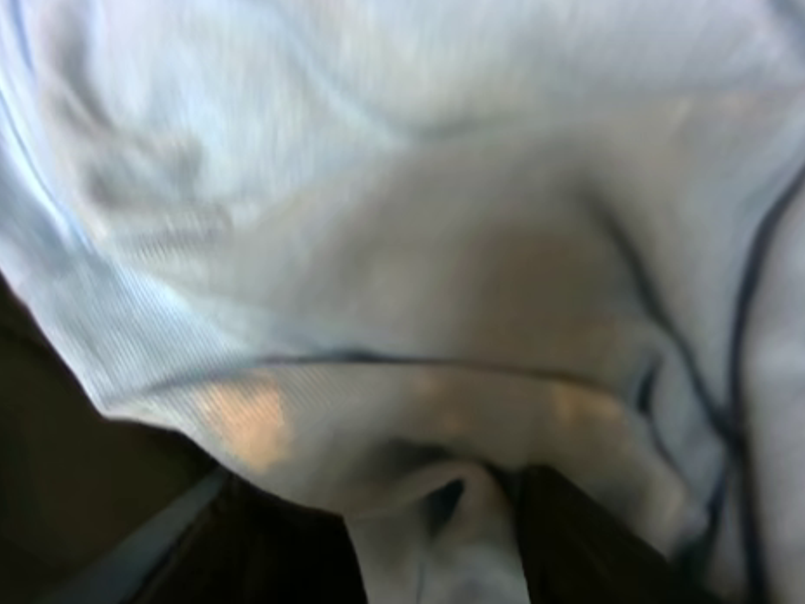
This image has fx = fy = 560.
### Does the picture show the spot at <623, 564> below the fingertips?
Yes

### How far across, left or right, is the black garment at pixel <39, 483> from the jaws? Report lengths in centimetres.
Left 6.8 centimetres

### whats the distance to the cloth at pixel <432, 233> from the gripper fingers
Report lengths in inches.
1.8 inches

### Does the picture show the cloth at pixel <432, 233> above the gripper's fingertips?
Yes

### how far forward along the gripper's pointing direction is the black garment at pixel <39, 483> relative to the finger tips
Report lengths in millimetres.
12 millimetres

